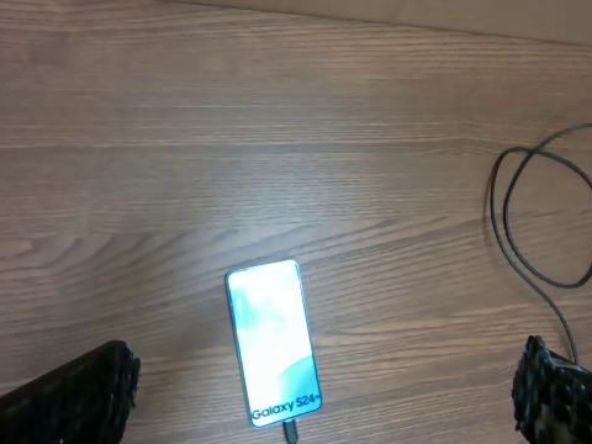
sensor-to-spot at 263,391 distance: 406 mm
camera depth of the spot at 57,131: 410 mm
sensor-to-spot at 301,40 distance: 480 mm
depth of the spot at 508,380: 475 mm
